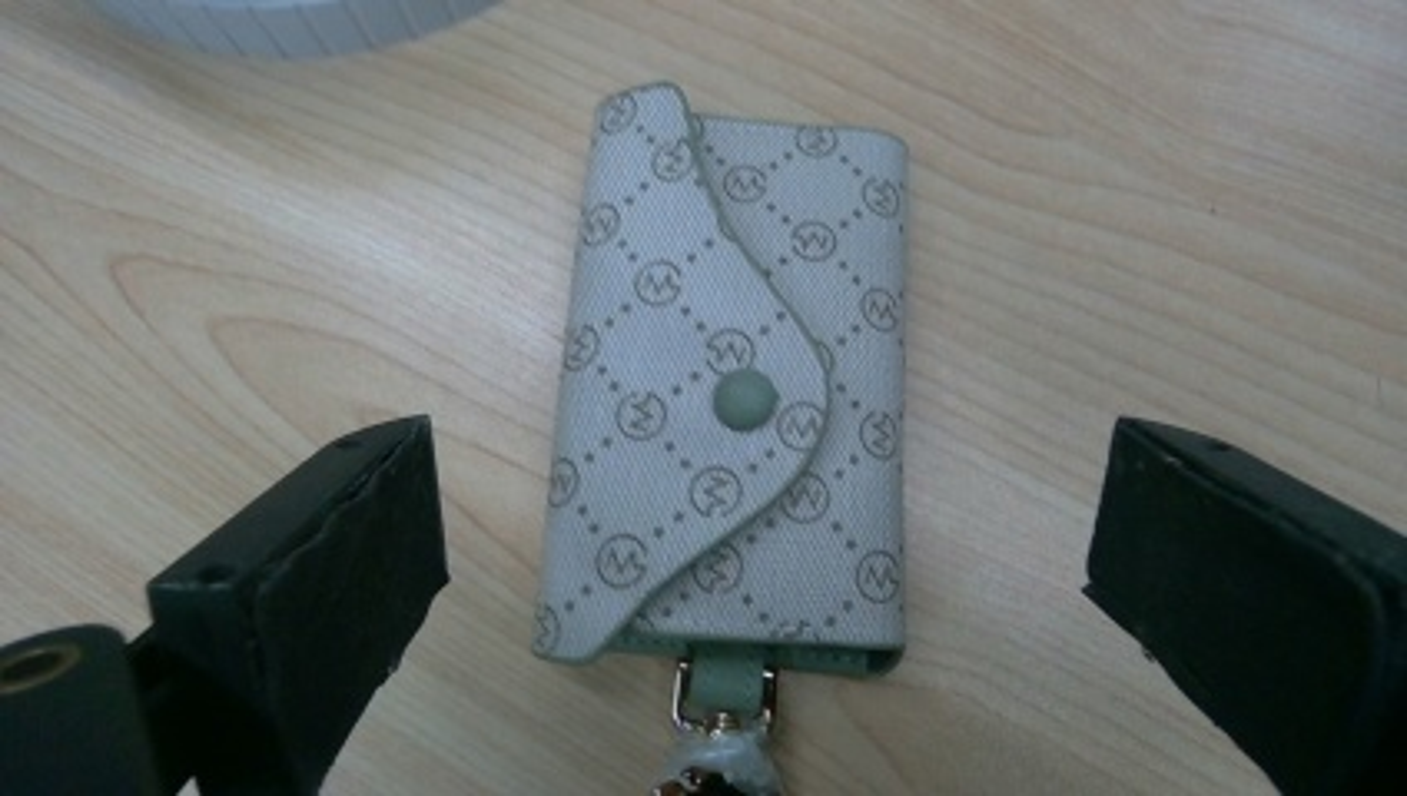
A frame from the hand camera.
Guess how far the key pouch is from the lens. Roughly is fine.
The depth is 5 inches.
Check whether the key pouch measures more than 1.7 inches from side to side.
yep
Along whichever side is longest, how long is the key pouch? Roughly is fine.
Probably 4 inches.
